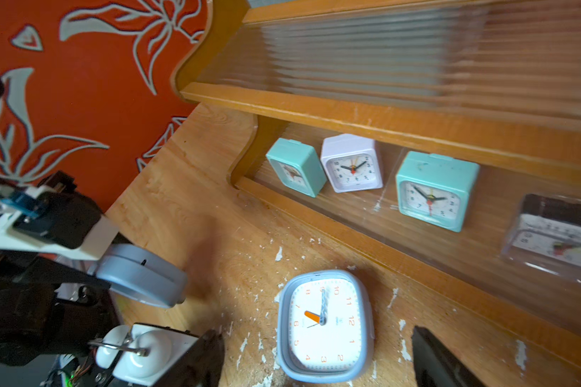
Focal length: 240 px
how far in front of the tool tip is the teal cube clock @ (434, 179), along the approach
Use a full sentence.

Along the gripper's pointing direction, the teal cube clock @ (434, 179) lies ahead of the fingertips by 0.13 m.

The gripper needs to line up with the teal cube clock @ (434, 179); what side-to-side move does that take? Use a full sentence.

The lateral move that lines the hand up with the teal cube clock @ (434, 179) is 0.10 m right.

